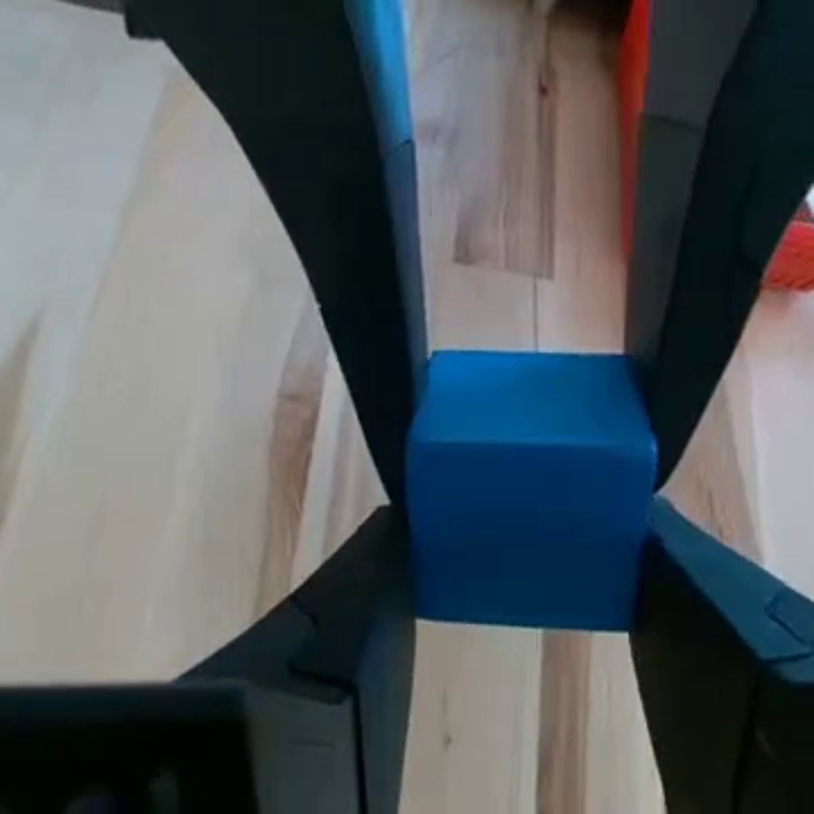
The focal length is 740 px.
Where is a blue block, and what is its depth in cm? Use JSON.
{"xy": [532, 442], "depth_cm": 8.8}
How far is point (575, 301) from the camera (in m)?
0.311
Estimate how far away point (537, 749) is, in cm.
24.1
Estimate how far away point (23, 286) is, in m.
0.266
